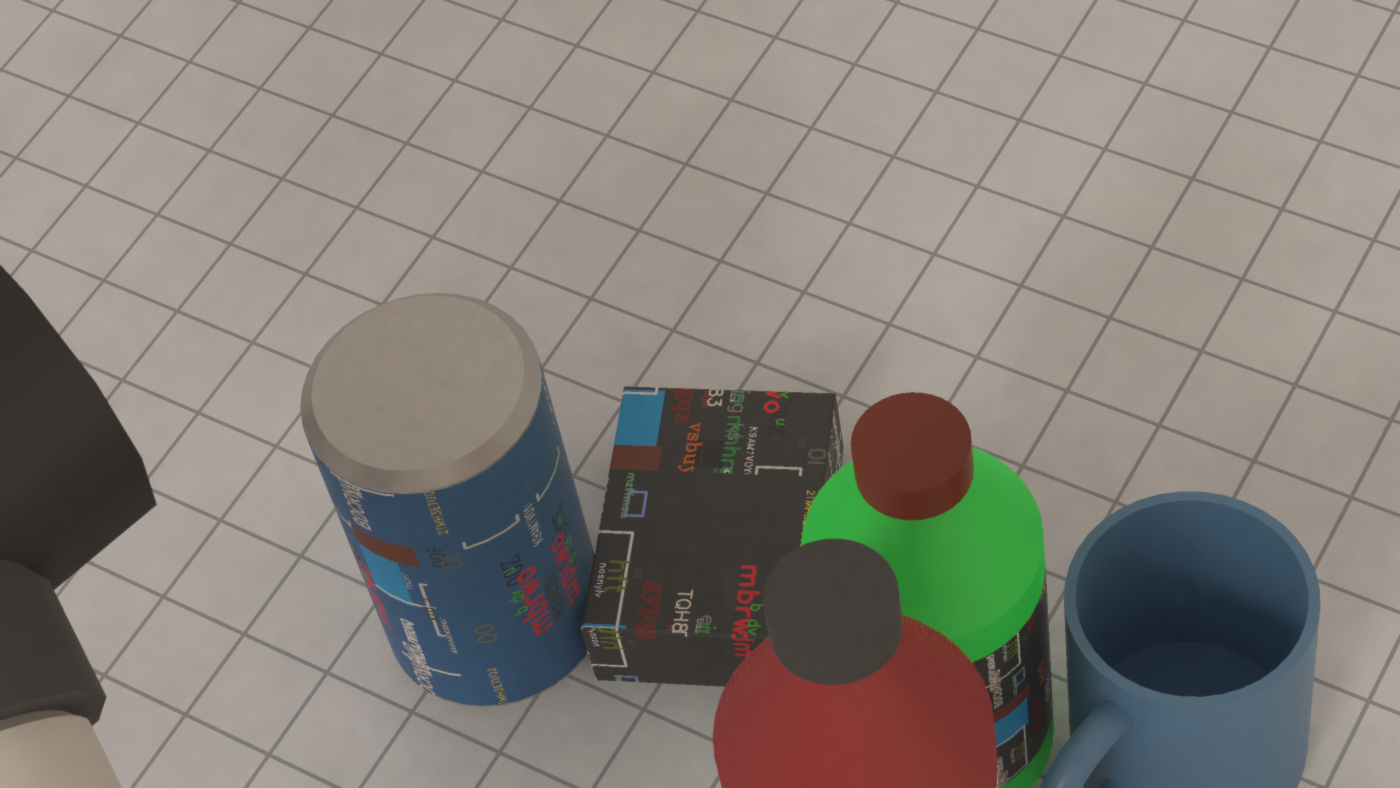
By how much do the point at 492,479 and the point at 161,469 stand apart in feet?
0.638

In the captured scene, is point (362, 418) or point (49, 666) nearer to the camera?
point (49, 666)

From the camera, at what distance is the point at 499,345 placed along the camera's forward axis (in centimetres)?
79.2

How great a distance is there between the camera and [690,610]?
844 millimetres

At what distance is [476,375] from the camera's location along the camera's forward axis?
2.581 feet

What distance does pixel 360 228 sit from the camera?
98.3 centimetres

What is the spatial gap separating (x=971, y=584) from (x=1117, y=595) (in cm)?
8.9

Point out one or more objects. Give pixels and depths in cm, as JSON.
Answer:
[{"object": "can", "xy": [454, 494], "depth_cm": 77.6}]

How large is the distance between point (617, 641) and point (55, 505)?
10.48 inches

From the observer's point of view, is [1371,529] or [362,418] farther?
[1371,529]

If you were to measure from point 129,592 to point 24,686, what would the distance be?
32.0 centimetres

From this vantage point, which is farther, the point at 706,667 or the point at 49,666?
the point at 706,667

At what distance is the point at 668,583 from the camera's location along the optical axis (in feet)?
2.789

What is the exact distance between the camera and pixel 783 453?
87.2 cm

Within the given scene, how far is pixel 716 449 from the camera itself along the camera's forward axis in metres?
0.876

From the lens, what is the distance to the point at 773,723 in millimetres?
666

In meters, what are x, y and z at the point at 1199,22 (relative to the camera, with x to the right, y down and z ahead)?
(0.168, -0.125, 0.991)

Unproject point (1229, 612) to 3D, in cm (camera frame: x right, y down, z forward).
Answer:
(14.9, 6.2, 82.8)
